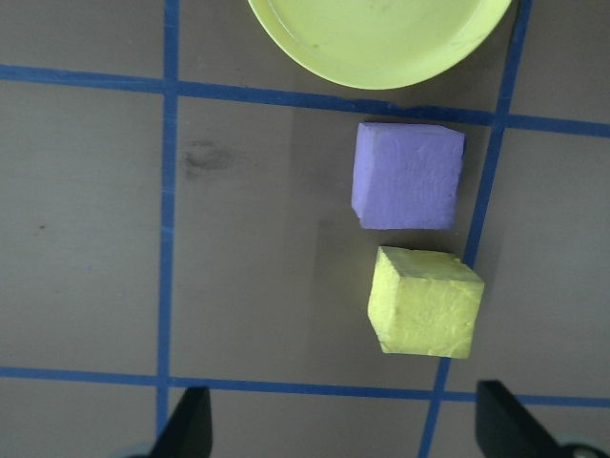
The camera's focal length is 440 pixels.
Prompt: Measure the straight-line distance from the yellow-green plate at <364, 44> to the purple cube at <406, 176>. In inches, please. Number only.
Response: 3.9

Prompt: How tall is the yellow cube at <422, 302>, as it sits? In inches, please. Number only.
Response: 2.4

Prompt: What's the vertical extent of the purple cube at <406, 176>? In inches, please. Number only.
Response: 2.3

